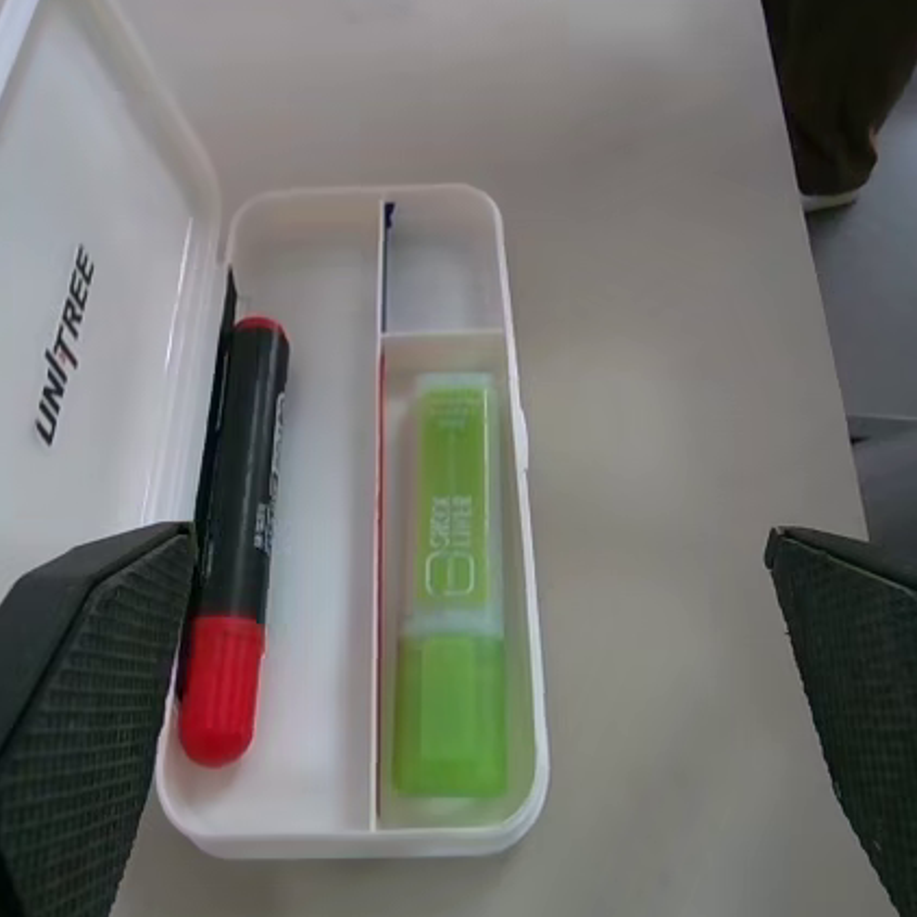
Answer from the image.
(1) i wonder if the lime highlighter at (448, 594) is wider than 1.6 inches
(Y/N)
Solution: N
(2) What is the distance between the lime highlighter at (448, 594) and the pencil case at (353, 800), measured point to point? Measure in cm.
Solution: roughly 5.3 centimeters
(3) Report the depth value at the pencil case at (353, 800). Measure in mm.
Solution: The pencil case at (353, 800) sits about 192 millimeters away.
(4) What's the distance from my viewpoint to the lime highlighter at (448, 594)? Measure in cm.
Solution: Depth: 21.0 centimeters.
